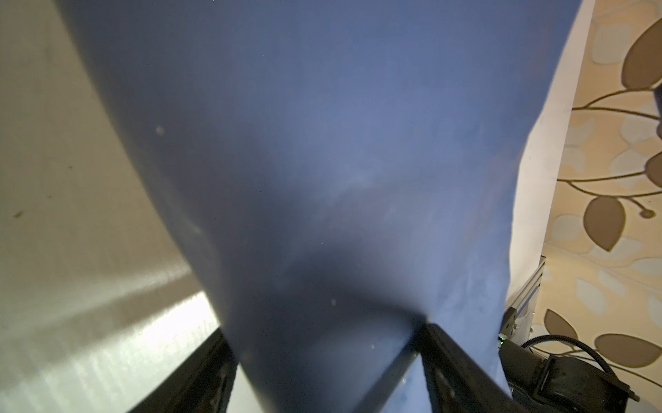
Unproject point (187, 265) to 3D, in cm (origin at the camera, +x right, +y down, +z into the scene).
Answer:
(-6.5, 2.6, 10.5)

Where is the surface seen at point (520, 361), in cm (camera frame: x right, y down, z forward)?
(30.1, 23.2, 36.4)

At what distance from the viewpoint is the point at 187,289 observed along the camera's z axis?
107 millimetres

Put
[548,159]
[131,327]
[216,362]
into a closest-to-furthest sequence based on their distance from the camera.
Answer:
1. [216,362]
2. [131,327]
3. [548,159]

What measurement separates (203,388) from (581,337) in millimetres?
854

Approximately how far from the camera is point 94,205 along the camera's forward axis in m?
0.083

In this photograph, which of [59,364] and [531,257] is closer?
[59,364]

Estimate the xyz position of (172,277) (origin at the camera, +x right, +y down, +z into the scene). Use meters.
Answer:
(-0.070, 0.030, 0.102)

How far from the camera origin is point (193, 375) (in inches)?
2.61

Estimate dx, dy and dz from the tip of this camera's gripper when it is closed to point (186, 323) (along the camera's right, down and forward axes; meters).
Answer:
(-0.068, 0.001, 0.015)

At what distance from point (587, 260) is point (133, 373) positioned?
0.788m

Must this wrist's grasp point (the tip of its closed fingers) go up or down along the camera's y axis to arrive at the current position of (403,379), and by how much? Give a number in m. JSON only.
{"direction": "down", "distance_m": 0.021}

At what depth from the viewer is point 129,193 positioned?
8.8 cm

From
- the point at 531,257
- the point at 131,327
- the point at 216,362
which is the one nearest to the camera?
the point at 216,362

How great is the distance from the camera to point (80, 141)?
0.255ft

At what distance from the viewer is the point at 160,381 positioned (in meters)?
0.107

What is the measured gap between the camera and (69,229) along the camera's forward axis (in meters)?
0.081

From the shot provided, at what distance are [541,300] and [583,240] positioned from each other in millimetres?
187

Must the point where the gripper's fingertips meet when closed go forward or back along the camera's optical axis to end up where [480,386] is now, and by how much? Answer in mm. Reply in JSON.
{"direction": "back", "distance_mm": 32}

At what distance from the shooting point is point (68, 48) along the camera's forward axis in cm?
7.2

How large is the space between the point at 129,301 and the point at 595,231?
30.34 inches

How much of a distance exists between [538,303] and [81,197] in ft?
2.872

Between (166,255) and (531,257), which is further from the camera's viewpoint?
(531,257)

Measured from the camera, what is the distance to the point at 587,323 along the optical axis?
54.7cm

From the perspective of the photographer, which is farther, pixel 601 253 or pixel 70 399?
pixel 601 253

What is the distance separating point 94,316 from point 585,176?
0.758 metres

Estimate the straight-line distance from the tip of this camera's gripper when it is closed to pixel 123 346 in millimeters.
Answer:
86
